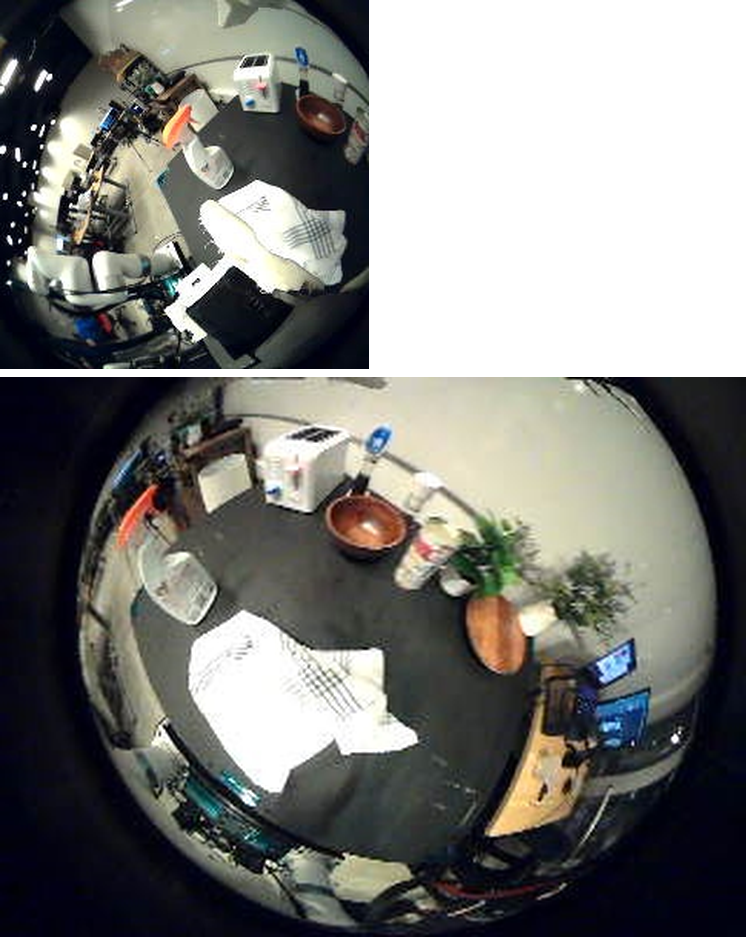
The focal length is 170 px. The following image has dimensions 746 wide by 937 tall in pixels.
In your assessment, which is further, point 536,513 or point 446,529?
point 536,513

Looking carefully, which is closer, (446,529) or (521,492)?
(446,529)

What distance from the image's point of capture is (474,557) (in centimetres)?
38.3

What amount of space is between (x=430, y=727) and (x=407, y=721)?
5.8 cm

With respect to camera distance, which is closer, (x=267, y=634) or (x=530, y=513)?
(x=267, y=634)

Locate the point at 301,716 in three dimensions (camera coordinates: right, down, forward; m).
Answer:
(-0.158, 0.171, 0.241)

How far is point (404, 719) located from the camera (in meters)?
0.318

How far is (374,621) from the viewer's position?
37.4 cm

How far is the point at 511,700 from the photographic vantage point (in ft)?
1.430

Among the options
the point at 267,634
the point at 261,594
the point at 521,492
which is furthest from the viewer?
the point at 521,492

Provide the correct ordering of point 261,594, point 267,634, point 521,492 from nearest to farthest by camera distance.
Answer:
1. point 267,634
2. point 261,594
3. point 521,492

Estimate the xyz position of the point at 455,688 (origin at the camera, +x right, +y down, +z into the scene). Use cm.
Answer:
(13.9, 17.8, 38.4)

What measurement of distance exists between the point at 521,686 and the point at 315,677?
1.947 ft

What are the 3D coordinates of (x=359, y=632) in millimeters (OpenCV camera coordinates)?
(-76, 39, 353)

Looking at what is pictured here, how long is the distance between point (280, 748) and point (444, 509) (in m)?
0.741

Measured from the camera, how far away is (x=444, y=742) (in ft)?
1.063

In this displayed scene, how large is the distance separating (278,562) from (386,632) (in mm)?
291

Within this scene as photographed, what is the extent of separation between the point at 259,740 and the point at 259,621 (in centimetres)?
20.6

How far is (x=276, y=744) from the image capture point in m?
0.206

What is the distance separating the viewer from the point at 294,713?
0.780 feet

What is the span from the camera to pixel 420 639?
39.9cm

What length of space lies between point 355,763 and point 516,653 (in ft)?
1.687

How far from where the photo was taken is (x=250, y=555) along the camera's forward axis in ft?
1.038
